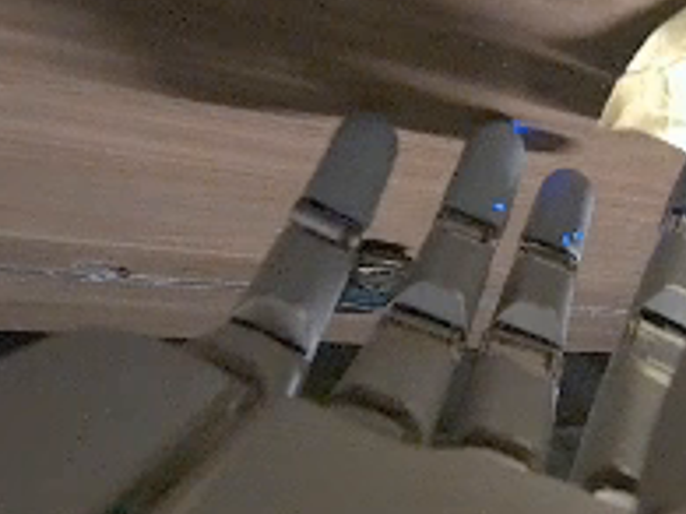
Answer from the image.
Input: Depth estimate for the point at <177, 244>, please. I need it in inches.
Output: About 14.0 in.
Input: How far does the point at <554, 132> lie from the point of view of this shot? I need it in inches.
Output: I'd say 7.3 in.
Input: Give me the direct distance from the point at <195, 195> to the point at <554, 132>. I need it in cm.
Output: The distance is about 13.2 cm.
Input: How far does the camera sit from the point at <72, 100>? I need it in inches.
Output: It's 7.8 in away.
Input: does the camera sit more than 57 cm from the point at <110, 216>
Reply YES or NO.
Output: NO
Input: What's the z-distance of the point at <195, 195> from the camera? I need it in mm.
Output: It's 277 mm away.
